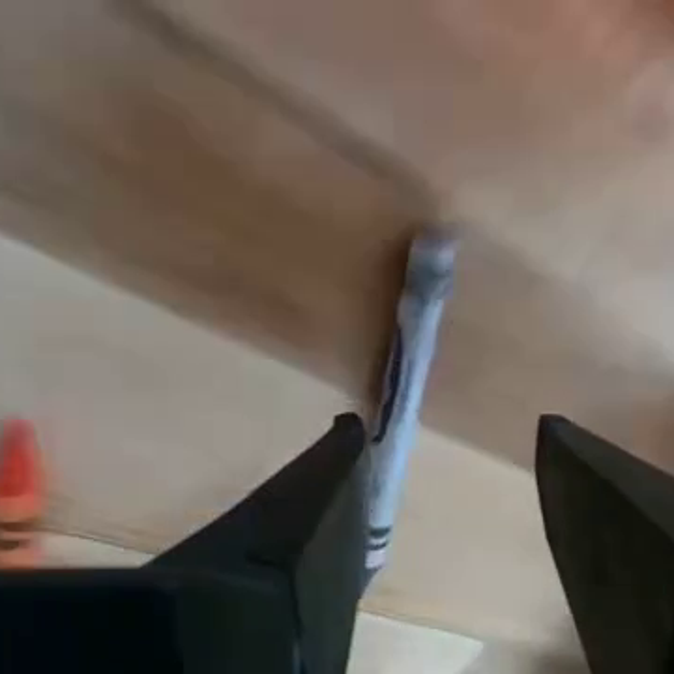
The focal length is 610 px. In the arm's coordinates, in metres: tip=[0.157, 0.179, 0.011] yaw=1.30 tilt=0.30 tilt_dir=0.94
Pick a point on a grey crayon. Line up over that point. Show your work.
Grey crayon: at (397, 422)
Spot straight below the gripper: (421, 370)
Gap right in the picture ≈ -0.006 m
Gap up in the picture ≈ -0.013 m
Picture right, in the arm's axes = (cos(yaw), sin(yaw)) = (cos(1.30), sin(1.30)) = (0.267, 0.964)
Picture up, in the arm's axes = (-sin(yaw), cos(yaw)) = (-0.964, 0.267)
Move = gap right × picture right + gap up × picture up = -0.006 × (0.267, 0.964) + (-0.013) × (-0.964, 0.267) = (0.011, -0.009) m
Goal = tip + move = (0.157, 0.179) + (0.011, -0.009) = (0.168, 0.170) m
Length of the move = √(0.011² + (-0.009)²) = 0.014 m
Already lined up (within 0.02 m)? 0.014 < 0.02, so yes
